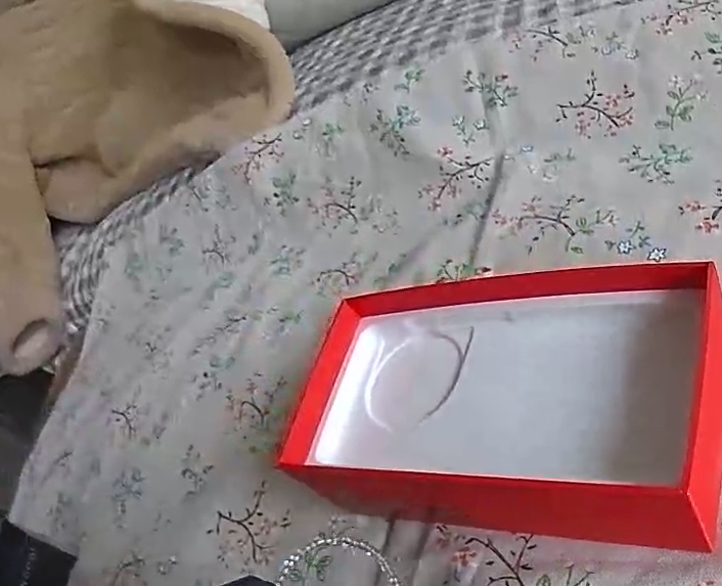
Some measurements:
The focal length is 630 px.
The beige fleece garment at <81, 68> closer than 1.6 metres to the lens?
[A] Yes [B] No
A

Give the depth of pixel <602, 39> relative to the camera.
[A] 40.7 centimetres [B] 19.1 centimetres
A

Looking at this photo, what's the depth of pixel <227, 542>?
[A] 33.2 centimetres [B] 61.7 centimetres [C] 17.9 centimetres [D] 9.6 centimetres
A

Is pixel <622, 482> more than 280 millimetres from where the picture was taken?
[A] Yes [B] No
B

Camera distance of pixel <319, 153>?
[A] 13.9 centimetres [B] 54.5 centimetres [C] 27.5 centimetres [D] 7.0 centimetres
B

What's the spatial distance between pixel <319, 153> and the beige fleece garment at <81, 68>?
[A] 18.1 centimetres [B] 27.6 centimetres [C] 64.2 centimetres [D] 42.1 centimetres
C

